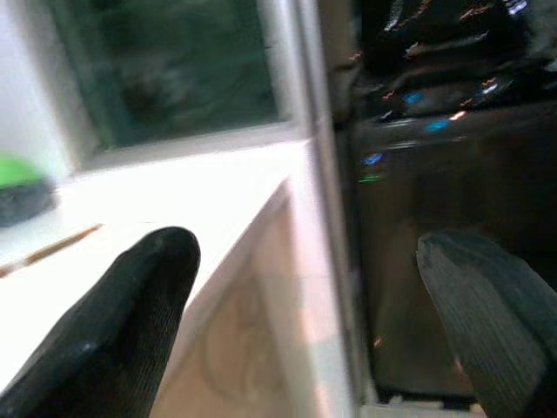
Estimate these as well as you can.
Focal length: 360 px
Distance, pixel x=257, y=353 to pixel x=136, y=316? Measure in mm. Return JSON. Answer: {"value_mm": 541}
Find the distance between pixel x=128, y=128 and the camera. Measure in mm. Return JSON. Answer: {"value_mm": 812}
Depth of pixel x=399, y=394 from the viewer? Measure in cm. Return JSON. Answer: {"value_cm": 99.4}
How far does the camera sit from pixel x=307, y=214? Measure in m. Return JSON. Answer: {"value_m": 0.684}
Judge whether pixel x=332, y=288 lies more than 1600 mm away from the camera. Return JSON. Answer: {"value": false}
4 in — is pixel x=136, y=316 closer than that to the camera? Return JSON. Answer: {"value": true}
